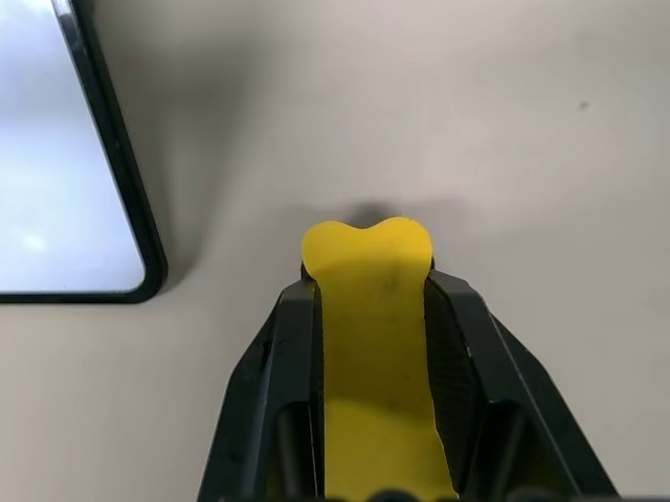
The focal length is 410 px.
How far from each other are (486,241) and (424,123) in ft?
0.113

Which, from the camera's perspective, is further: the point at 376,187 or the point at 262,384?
the point at 376,187

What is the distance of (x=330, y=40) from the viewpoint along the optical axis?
3.58 inches

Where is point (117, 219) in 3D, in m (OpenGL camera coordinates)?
(-0.051, 0.007, -0.098)

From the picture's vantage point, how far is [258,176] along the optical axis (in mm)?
102

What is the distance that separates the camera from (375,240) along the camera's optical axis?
91 mm

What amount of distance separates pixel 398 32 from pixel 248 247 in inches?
2.44

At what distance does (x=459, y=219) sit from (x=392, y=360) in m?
0.041

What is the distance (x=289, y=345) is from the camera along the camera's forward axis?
0.225ft

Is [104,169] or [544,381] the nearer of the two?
[544,381]

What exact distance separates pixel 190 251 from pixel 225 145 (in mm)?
29

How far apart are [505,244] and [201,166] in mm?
80

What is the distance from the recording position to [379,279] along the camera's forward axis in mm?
91

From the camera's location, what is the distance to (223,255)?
10.8 cm

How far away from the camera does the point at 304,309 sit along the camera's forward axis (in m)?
0.077

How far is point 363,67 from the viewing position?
0.093 meters

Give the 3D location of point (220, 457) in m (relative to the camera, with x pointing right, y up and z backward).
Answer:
(-0.015, -0.029, -0.057)

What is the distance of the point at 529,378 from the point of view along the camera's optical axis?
6.5 cm

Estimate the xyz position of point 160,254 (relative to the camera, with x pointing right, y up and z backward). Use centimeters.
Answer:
(-4.3, -0.1, -10.5)

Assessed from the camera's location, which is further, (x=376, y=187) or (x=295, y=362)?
(x=376, y=187)
